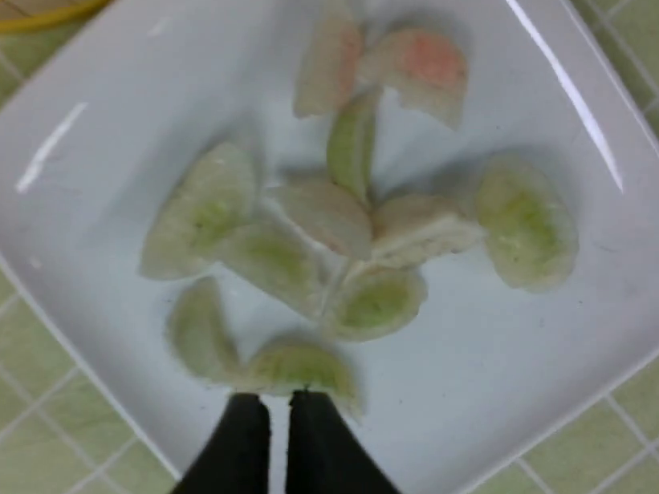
- the surface at x=593, y=237 ↔ the surface at x=10, y=190 distance (cm): 23.7
- estimated depth of the surface at x=157, y=132 (cm): 28.5
- the surface at x=238, y=30 observed depth (cm): 28.3
- excess range of the surface at x=593, y=237 relative to the surface at x=4, y=228 (cm): 4.4
- the surface at x=4, y=228 → the surface at x=327, y=58 length (cm): 14.0
- distance from camera to the surface at x=522, y=66 (cm): 30.1
- measured depth of the surface at x=10, y=190 (cm): 27.2
- the surface at x=327, y=58 distance from viewpoint (cm): 27.8
